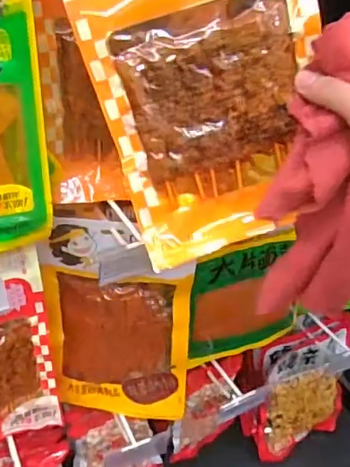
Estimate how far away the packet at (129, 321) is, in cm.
60.5
